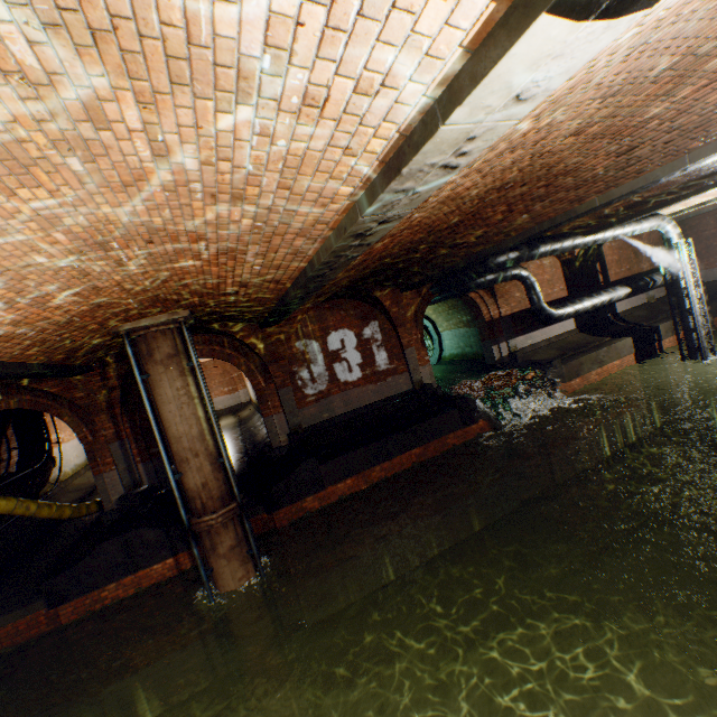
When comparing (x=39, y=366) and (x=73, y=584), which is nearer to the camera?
(x=39, y=366)

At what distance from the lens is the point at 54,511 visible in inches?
389

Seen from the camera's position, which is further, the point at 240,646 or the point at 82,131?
the point at 240,646

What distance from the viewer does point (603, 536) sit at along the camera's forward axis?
11516mm

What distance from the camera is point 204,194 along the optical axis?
2783 mm

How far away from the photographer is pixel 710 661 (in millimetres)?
7504

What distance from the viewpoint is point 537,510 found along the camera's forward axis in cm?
1284

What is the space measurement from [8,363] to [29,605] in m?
6.28

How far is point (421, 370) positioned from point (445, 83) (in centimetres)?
1267

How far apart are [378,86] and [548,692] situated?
11358 millimetres

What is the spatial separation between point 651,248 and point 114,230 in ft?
79.6

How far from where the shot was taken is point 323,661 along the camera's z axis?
9477 millimetres

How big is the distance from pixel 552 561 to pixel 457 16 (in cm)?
1345

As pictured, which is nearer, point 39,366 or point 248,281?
point 248,281

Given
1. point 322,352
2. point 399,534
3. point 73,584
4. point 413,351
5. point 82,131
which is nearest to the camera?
point 82,131

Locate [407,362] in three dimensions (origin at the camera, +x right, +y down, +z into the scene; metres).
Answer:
(1.89, 0.15, 13.92)

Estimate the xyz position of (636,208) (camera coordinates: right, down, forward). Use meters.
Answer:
(7.50, -4.03, 9.66)

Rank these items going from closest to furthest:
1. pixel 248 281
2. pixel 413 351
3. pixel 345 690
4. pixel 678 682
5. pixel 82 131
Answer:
pixel 82 131 → pixel 248 281 → pixel 678 682 → pixel 345 690 → pixel 413 351

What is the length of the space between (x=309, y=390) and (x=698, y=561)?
40.6ft

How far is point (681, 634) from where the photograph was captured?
823 cm

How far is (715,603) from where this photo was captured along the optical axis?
28.7 ft

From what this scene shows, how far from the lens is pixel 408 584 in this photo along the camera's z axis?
11.0m

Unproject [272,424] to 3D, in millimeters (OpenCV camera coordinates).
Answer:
(-2927, 2238, 12242)
